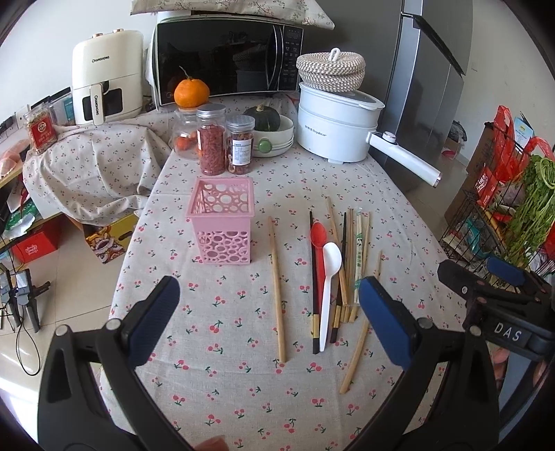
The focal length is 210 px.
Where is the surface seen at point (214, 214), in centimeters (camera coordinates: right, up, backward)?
(-5.8, 0.4, -22.8)

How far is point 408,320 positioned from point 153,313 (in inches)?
4.25

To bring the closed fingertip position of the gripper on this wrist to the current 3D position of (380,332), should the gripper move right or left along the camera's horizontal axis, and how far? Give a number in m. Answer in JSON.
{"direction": "right", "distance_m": 0.051}

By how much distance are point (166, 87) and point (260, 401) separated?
2.148ft

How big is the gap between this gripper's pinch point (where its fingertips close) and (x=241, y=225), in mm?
118

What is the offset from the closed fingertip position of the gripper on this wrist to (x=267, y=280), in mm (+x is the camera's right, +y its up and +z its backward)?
(-1, -50, -152)

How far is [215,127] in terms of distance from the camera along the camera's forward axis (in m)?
0.377

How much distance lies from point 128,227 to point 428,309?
79.7 centimetres

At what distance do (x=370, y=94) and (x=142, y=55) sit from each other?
74.1 cm

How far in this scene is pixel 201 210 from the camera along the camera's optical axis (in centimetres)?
27.5

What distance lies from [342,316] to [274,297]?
93mm

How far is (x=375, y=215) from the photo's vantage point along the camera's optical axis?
397mm

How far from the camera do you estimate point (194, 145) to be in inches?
18.77

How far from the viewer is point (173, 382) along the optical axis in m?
0.167

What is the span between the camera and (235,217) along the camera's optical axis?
0.749 feet

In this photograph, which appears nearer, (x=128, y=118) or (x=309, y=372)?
(x=309, y=372)

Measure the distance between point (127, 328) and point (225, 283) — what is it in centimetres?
21.8

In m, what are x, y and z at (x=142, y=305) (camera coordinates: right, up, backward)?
(-0.055, -0.038, -0.075)

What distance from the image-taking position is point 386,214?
40.3cm

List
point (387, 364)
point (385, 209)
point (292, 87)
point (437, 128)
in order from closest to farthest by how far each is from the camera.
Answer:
1. point (387, 364)
2. point (385, 209)
3. point (292, 87)
4. point (437, 128)

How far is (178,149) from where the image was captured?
48.5 cm

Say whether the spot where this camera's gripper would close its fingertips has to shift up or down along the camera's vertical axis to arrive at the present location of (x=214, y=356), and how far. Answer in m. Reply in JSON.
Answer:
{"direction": "down", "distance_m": 0.122}

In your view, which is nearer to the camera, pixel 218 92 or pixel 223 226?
pixel 223 226

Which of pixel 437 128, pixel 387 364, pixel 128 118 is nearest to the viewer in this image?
pixel 387 364

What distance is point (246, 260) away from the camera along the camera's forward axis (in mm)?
291

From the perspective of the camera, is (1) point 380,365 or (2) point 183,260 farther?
(2) point 183,260

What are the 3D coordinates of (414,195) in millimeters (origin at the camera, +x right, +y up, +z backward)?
(841, 132, -1016)
